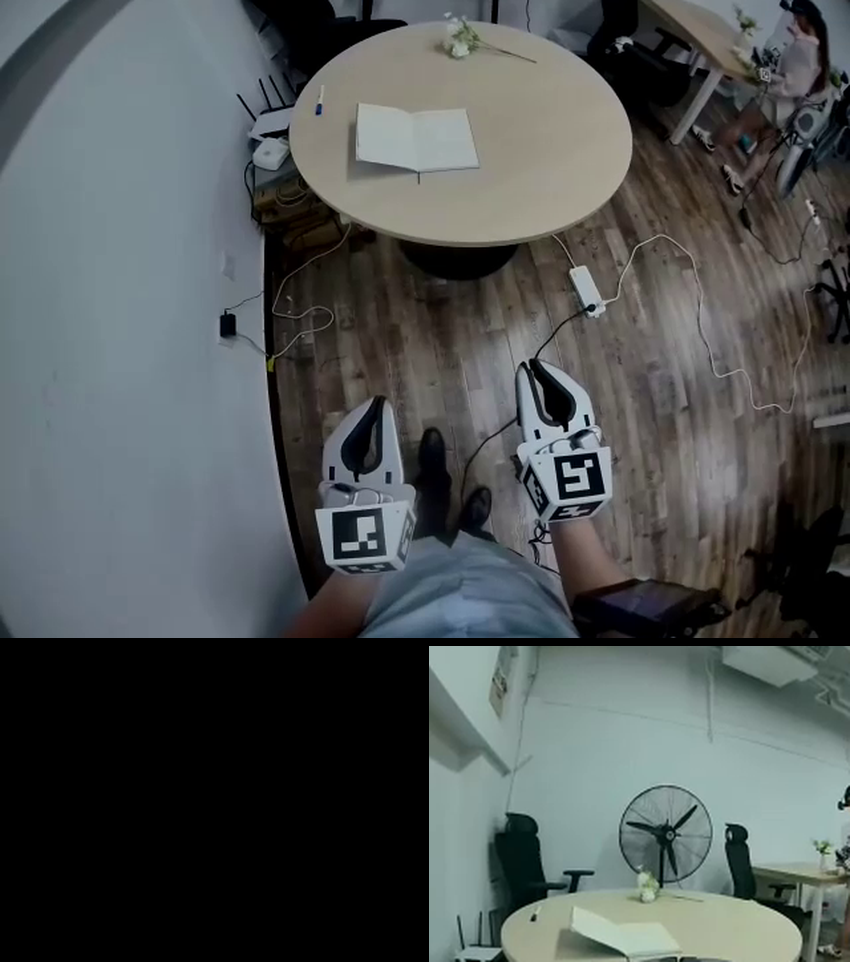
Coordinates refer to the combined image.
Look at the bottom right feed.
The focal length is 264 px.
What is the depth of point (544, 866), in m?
2.047
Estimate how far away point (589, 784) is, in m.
2.225
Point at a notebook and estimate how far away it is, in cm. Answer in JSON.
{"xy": [625, 932], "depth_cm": 74.8}
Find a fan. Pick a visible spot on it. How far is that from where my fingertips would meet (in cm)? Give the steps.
Where the fingertips would meet: at (692, 943), depth: about 11.0 cm
Fan: at (665, 835), depth: about 213.1 cm
Ahead = object depth - fingertip depth = 213.1 - 11.0 = 202.1 cm
Right of the fingertips: about -7.7 cm
Down from the fingertips: about 5.7 cm
Straight-line distance = sqrt(ahead^2 + right^2 + down^2) = sqrt(202.1^2 + (-7.7)^2 + 5.7^2) = 202.3 cm
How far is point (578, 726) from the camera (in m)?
2.180
